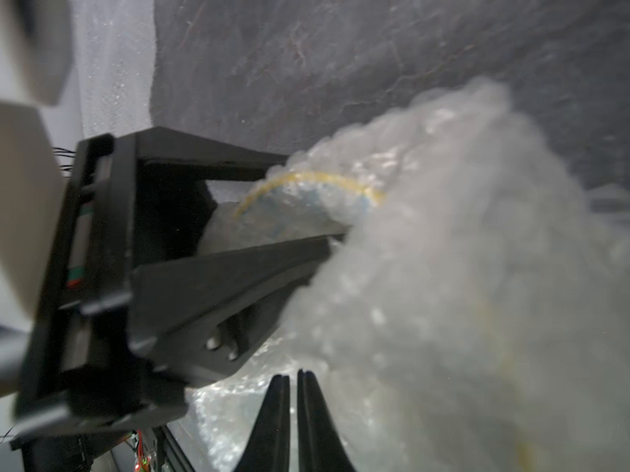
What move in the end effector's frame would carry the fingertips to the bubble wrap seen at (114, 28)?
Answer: It's 0.214 metres to the left, 0.153 metres up and 0.316 metres forward in the gripper's frame.
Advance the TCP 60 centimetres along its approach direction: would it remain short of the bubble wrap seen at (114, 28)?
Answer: No.
